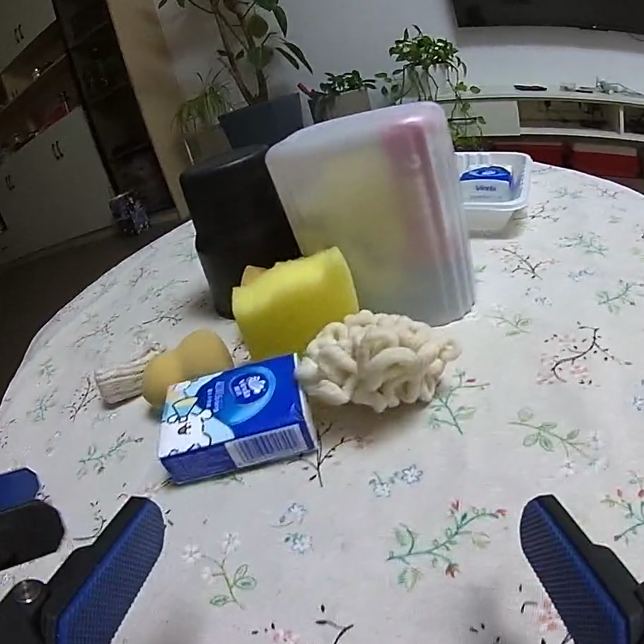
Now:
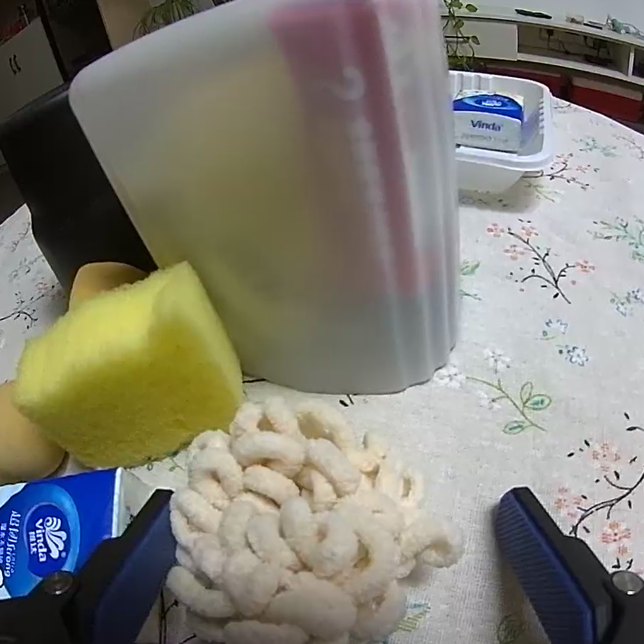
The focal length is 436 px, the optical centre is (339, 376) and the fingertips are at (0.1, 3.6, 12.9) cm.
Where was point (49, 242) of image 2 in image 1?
[210, 255]
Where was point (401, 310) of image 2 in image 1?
[442, 267]
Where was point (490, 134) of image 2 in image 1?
[489, 194]
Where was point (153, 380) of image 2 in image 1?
[322, 301]
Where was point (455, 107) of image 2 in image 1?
[464, 177]
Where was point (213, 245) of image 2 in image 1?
[346, 239]
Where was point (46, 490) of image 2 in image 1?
[243, 369]
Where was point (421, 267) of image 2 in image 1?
[450, 246]
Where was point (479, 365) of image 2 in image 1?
[489, 310]
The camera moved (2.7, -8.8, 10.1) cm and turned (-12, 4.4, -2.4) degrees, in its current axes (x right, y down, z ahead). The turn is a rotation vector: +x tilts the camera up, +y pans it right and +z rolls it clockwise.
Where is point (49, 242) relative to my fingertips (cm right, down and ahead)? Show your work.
Match in image 1: (210, 255)
Lens distortion: too large to triangulate
Depth by eye ≈ 15.7 cm
Right of the camera ≈ -13.1 cm
Down from the camera ≈ -6.0 cm
From the fingertips = (right, down, depth) - fingertips = (-13.1, -6.0, 15.7) - (0.1, 3.6, 12.9) = (-13.2, -9.6, 2.8) cm
Between the fingers? no
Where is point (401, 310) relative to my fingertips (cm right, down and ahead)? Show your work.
Match in image 1: (442, 267)
Lens distortion: small
With the camera's turn undone = (442, 267) rotated by (12, -4.4, 2.4) degrees = (420, 170)
Disparity in y = 170 - 310 = -140 px
Pixels from centre = 170 - 376 = -206 px
Depth = (focal length · move down - pixels from centre · move ahead) / disparity = (436 · (-8.8) - (-206) · 10.1) / (-140) = (-3836.8 - (-2080.6)) / (-140) = -1756.2 / (-140) = 12.5 cm
Right of the camera = (x - centre x) · depth / focal length = (401 - 339) · 12.5 / 436 = 1.8 cm
Down from the camera = (y - centre y) · depth / focal length = (310 - 376) · 12.5 / 436 = -1.9 cm
From the fingertips = (right, down, depth) - fingertips = (1.8, -1.9, 12.5) - (0.1, 3.6, 12.9) = (1.7, -5.5, -0.4) cm
Between the fingers? no
